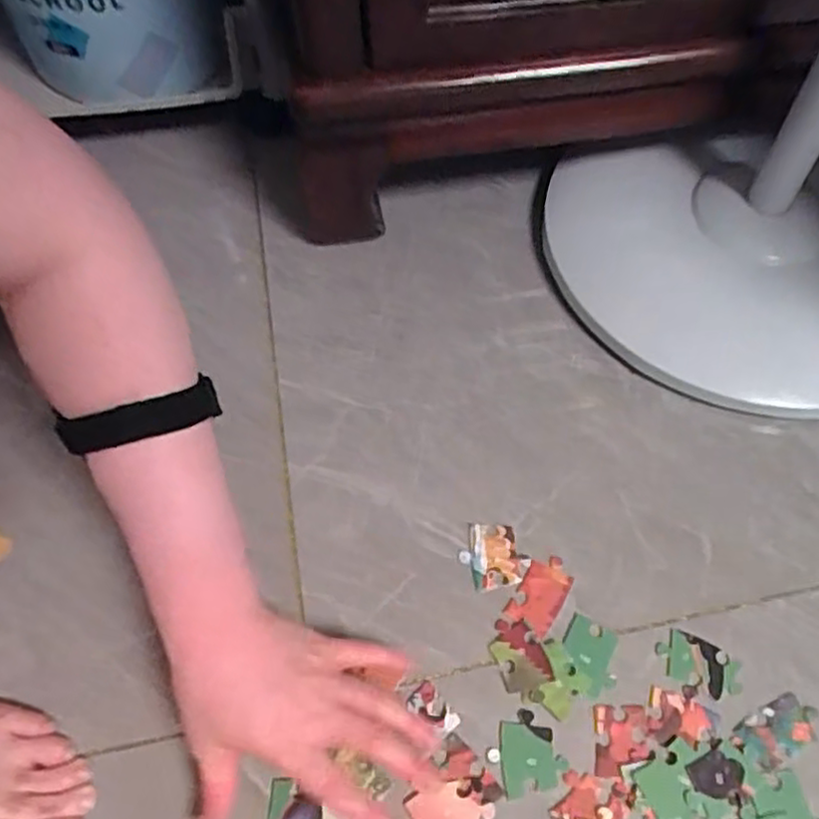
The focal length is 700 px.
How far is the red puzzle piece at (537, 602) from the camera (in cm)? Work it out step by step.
Edge pixels: (559, 559), (524, 624)
Actual size ≈ 5.2 cm
Size in pixels = √((559 − 524)² + (624 − 559)²) = 74 px
Distance = focal length × actual size / size in pixels = 700 × 5.2 / 74 = 49.2 cm
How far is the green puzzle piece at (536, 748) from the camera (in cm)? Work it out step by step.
Edge pixels: (521, 708), (521, 796)
Actual size ≈ 5.6 cm
Size in pixels = 796 − 708 = 88 px
Distance = focal length × actual size / size in pixels = 700 × 5.6 / 88 = 44.5 cm
